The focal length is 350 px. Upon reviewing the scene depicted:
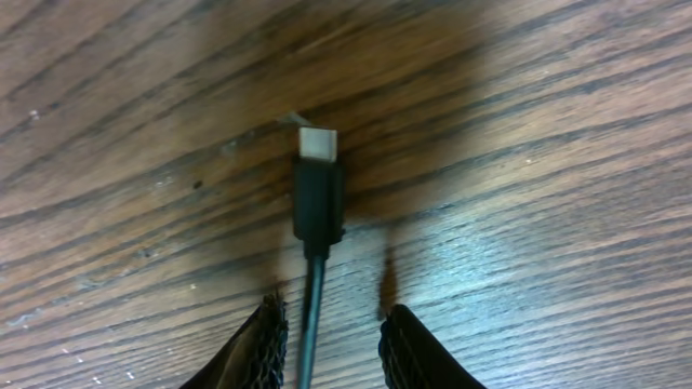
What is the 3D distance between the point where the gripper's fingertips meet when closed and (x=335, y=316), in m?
0.008

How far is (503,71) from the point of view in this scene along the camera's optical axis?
2.85 inches

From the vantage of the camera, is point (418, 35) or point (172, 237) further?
point (172, 237)

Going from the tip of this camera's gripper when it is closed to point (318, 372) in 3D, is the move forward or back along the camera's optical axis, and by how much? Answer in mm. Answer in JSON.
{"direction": "forward", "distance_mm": 18}

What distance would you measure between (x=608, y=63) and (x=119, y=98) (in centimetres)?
10.4

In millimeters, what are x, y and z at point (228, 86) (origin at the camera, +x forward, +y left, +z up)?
(76, 25, 23)

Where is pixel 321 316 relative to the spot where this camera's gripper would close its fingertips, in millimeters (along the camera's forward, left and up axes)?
(7, 6, -1)

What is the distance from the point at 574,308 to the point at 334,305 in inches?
2.67

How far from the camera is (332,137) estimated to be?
77 mm

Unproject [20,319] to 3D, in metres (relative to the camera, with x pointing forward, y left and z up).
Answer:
(0.107, 0.099, -0.039)

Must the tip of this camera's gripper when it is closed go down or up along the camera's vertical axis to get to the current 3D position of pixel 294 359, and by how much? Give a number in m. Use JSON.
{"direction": "down", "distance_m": 0.017}

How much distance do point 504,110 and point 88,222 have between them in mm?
106

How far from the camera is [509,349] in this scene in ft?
0.346

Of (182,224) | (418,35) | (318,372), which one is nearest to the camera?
(418,35)

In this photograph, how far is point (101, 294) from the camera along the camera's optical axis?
10.2 cm

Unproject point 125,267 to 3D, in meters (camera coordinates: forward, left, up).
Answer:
(0.097, 0.060, -0.021)

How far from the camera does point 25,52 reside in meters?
0.074

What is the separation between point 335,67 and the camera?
7.3cm

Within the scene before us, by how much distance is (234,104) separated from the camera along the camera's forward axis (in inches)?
3.03

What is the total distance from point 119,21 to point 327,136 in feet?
0.158

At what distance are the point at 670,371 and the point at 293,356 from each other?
4.57 inches

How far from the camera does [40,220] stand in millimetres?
92

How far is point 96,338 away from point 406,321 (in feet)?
0.321

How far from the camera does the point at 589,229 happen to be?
87 mm

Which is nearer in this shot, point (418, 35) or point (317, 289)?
point (418, 35)

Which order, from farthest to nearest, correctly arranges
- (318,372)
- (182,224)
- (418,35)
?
(318,372)
(182,224)
(418,35)
